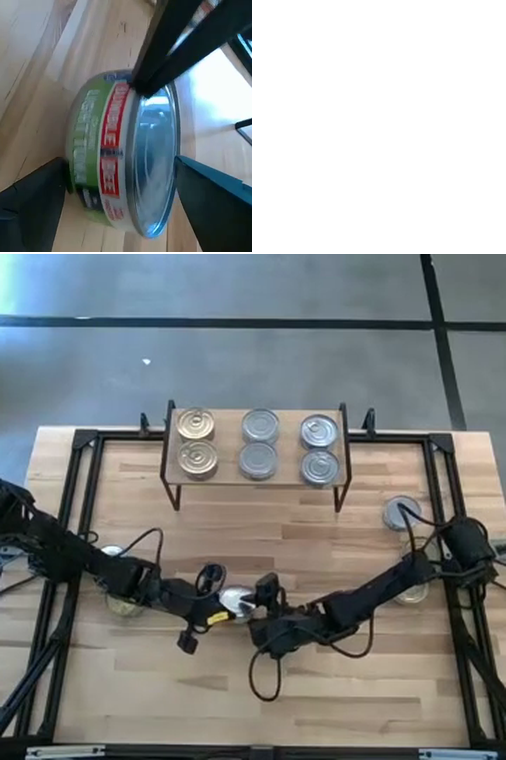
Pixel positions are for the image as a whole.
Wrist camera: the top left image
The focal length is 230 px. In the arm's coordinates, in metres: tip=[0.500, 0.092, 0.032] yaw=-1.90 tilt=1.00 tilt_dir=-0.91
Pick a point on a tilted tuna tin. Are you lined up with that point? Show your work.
Tilted tuna tin: at (122, 154)
Spot straight below the gripper: (124, 164)
Error right in the picture ≈ -0.021 m
Error up in the picture ≈ -0.004 m
Picture right, in the arm's axes = (cos(yaw), sin(yaw)) = (cos(-1.90), sin(-1.90)) = (-0.323, -0.946)
Picture up, in the arm's axes = (-sin(yaw), cos(yaw)) = (0.946, -0.323)
Move = error right × picture right + error up × picture up = -0.021 × (-0.323, -0.946) + (-0.004) × (0.946, -0.323) = (0.003, 0.021) m
New position = tip + move = (0.500, 0.092) + (0.003, 0.021) = (0.503, 0.113) m
Distance to move = √(0.003² + 0.021²) = 0.021 m
Lined up (within 0.02 m)? 0.021 ≥ 0.02, so no
